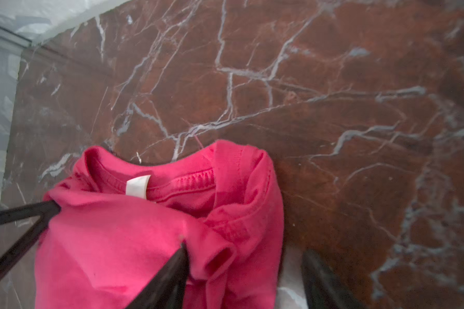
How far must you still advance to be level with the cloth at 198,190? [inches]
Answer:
1.4
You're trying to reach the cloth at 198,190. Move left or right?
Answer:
left
